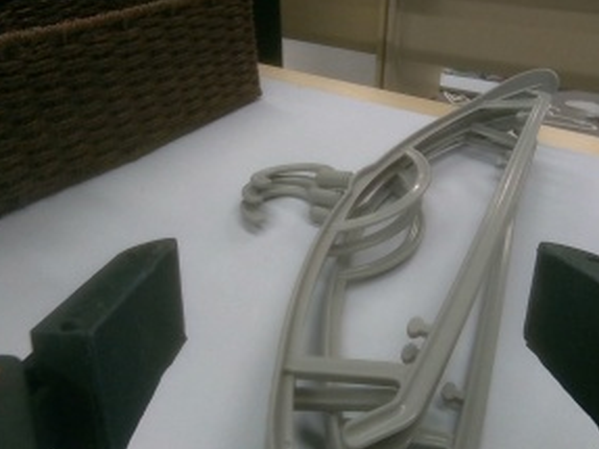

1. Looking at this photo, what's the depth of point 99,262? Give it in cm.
30.5 centimeters
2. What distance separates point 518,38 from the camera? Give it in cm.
152.0 centimeters
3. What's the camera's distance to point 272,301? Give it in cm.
27.0 centimeters
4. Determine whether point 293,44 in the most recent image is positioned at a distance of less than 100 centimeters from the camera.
no
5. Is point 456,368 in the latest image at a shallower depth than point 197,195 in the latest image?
yes
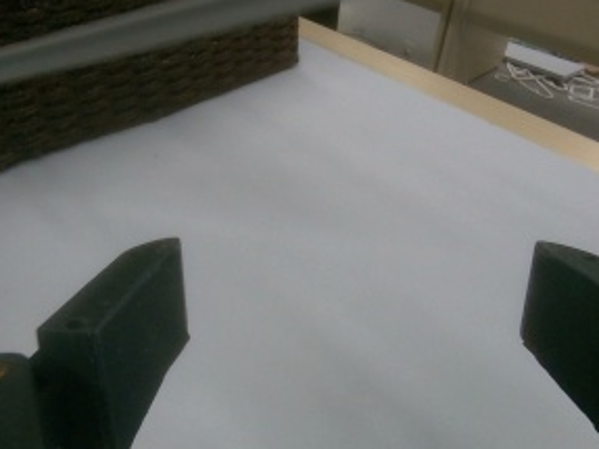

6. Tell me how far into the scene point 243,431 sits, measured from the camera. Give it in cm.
21.2 centimeters
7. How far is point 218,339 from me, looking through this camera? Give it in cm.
24.9 centimeters
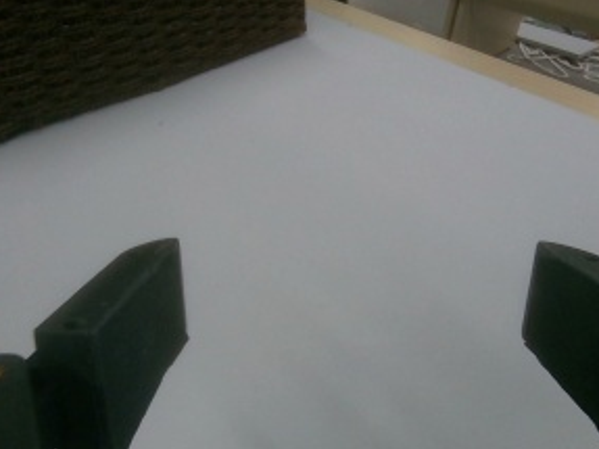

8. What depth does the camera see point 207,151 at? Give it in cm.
33.3 centimeters
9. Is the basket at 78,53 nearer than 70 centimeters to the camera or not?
yes
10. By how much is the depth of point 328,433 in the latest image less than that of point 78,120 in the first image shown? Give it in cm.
18.3 centimeters
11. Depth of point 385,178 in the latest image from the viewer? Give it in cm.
31.1 centimeters
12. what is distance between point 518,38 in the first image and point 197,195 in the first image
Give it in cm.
154.2 centimeters
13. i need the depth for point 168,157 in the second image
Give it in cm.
37.0 centimeters
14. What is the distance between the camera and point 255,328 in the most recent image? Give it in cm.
22.4 centimeters
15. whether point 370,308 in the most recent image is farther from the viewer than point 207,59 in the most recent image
no
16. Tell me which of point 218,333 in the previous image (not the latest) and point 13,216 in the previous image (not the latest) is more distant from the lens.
point 13,216 in the previous image (not the latest)
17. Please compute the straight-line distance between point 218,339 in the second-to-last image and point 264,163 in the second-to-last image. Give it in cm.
16.5 centimeters
